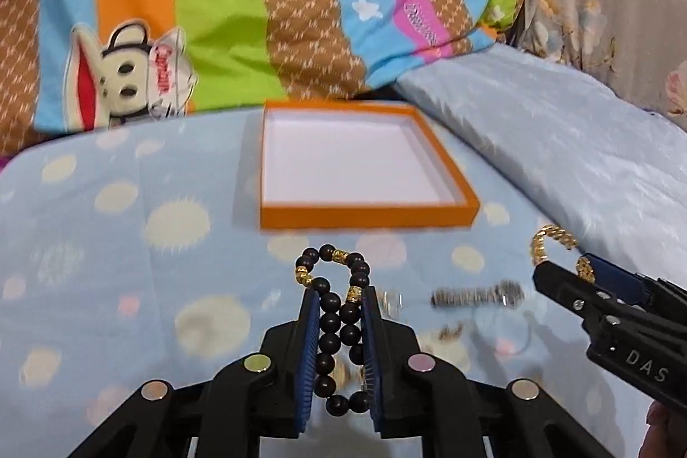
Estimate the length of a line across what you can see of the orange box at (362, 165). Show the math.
True span ≈ 21.4 cm
Edge pixels: (261, 165), (455, 165)
Apparent span = 455 − 261 = 194 px
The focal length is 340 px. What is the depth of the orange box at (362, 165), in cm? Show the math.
Distance = focal length × true span ÷ apparent span = 340 × 21.4 ÷ 194 = 37.5 cm
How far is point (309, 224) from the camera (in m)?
0.288
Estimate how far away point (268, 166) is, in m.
0.356
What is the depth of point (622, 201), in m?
0.367
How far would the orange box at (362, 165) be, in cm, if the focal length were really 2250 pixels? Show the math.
Distance = focal length × true span ÷ apparent span = 2250 × 21.4 ÷ 194 = 248.2 cm
